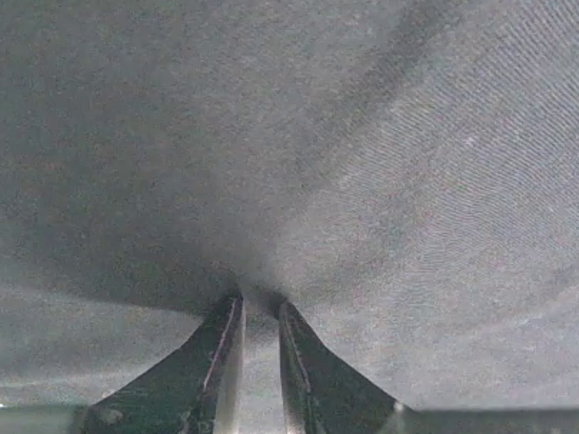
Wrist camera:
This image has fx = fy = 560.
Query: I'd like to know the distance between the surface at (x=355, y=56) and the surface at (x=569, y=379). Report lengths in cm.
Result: Around 18.5 centimeters, point to point.
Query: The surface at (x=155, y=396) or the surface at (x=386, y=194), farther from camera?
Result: The surface at (x=386, y=194) sits farther back.
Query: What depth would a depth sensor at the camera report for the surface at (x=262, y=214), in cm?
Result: I'd estimate 12.1 centimeters.
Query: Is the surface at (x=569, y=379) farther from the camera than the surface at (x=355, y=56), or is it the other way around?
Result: the surface at (x=569, y=379)
